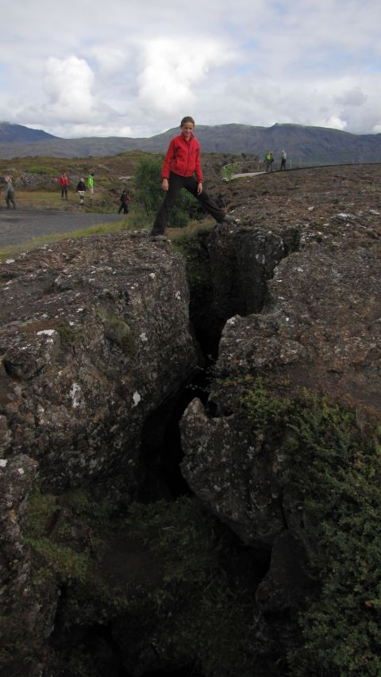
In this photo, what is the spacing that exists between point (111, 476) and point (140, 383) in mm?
1678

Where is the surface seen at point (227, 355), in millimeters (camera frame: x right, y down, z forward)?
(574, 259, 7270)

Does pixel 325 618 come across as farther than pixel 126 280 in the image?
No

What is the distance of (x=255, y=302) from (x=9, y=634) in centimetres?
787

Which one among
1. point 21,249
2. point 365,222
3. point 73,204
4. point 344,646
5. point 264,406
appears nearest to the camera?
point 344,646

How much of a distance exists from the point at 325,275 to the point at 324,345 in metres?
2.33

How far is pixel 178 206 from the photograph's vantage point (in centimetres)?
1862

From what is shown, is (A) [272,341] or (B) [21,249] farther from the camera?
(B) [21,249]

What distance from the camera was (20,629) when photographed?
5.82 m

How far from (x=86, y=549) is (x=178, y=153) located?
811 cm

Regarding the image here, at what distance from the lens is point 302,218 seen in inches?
454

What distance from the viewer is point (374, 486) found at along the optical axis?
5.16m

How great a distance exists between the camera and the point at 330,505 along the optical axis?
5277mm

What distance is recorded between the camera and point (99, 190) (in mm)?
54875

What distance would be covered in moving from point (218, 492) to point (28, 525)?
2.67m

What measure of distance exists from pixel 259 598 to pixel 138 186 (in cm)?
2005

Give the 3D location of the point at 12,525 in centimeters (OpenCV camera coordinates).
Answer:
(-219, 230, 575)

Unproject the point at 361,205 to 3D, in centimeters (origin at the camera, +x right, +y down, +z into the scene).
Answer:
(457, -354, 1248)

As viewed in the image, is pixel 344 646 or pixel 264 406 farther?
pixel 264 406

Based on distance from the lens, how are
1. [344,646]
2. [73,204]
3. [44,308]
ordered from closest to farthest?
[344,646], [44,308], [73,204]

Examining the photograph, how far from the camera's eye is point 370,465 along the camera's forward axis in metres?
5.37

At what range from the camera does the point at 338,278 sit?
9.02 meters

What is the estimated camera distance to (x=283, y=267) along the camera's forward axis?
9.41 metres
